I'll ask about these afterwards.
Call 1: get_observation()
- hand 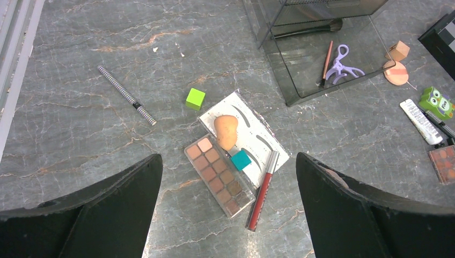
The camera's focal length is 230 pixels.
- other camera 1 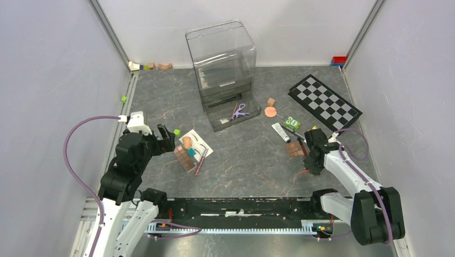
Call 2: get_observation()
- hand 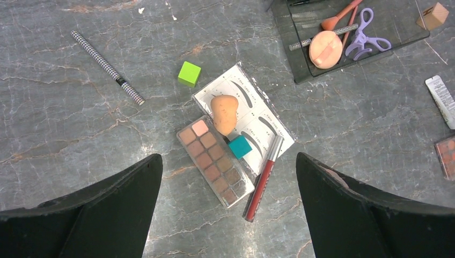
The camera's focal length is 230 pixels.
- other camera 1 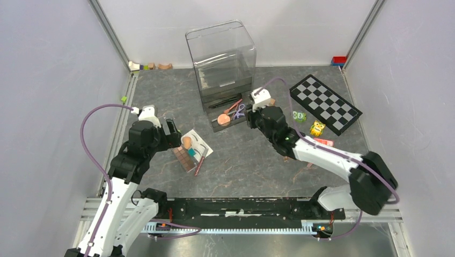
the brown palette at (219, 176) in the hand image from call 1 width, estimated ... 51 mm
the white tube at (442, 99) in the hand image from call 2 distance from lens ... 426 mm
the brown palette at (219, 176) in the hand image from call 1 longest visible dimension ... 130 mm
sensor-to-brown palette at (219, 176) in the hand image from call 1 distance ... 367 mm
